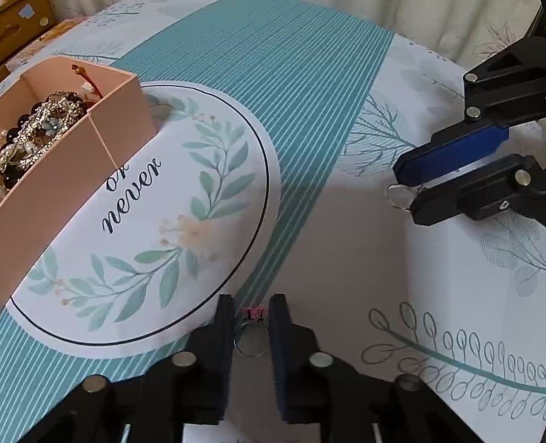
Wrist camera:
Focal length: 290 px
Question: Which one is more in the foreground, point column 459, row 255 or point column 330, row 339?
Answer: Point column 330, row 339

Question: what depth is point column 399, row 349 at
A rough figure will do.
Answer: Around 5 inches

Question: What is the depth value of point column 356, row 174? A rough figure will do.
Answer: Around 7 inches

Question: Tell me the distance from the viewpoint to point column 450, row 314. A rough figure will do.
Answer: Around 5 inches

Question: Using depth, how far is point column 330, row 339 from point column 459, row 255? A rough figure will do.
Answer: Around 4 inches

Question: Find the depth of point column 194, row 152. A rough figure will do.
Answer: Around 7 inches

